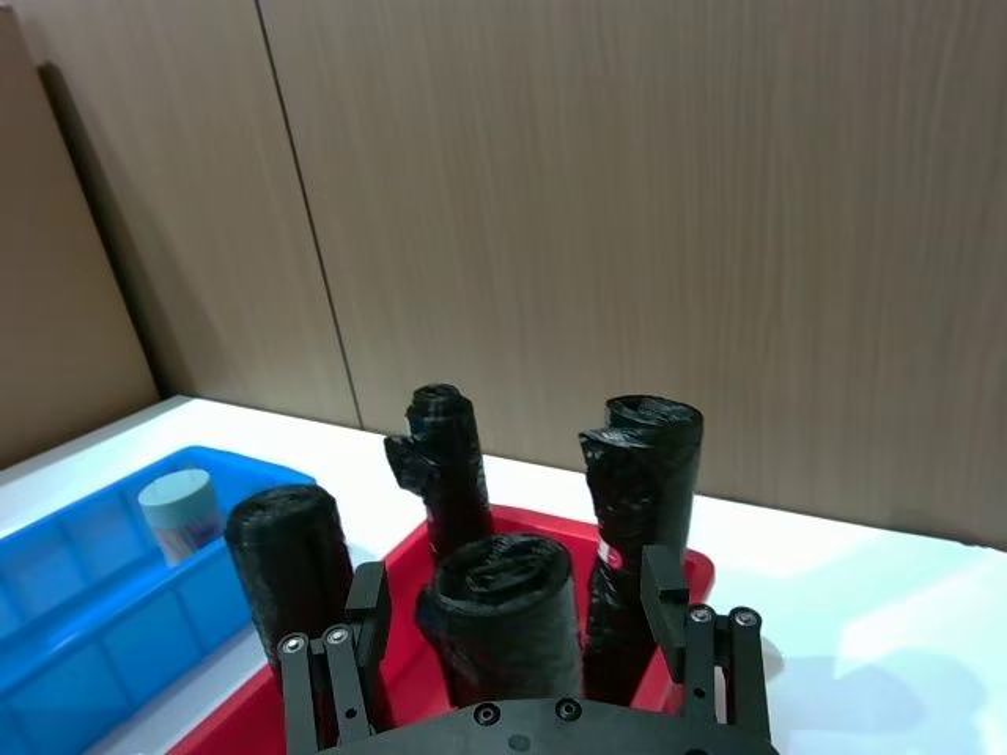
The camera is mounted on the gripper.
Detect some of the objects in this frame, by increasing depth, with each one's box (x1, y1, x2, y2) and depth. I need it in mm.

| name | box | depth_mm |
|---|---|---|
| black plastic bag roll | [417, 535, 582, 706] | 182 |
| black plastic bag roll | [225, 484, 352, 678] | 249 |
| black plastic bag roll | [581, 396, 703, 705] | 278 |
| red plastic tray | [172, 506, 714, 755] | 283 |
| black plastic bag roll | [385, 384, 492, 563] | 342 |
| blue plastic tray | [0, 447, 313, 755] | 381 |
| white cylindrical container | [138, 469, 222, 565] | 445 |
| brown cardboard box | [0, 5, 157, 467] | 816 |

